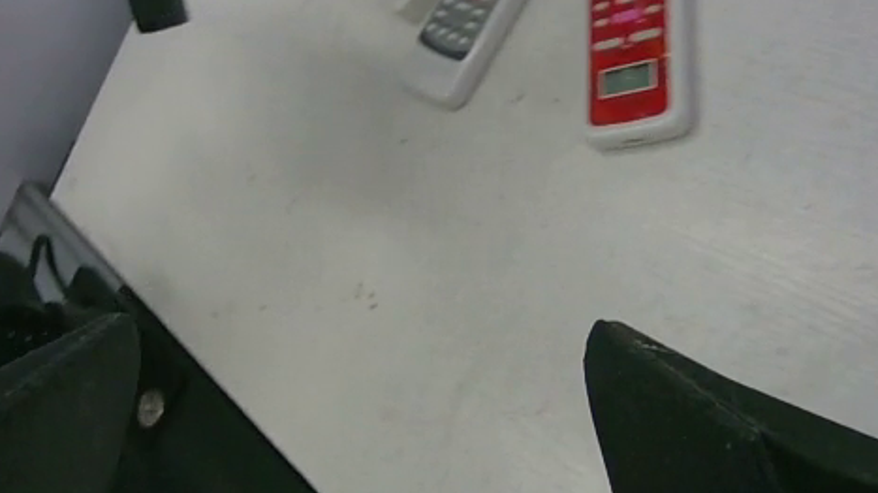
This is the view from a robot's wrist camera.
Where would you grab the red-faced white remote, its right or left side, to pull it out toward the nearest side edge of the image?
right
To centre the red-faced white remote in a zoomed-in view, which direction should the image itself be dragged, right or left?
left
